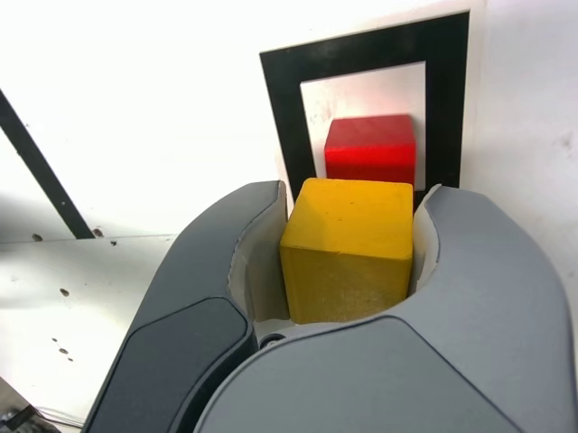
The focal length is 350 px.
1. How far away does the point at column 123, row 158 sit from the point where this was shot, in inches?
9.1 in.
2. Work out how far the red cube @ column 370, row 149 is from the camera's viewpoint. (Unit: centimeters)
15.4 cm.
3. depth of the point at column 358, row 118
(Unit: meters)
0.185 m.
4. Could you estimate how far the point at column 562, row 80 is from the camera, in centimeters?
16.0 cm.
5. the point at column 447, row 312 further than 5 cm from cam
Yes.
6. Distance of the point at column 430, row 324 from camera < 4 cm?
No.
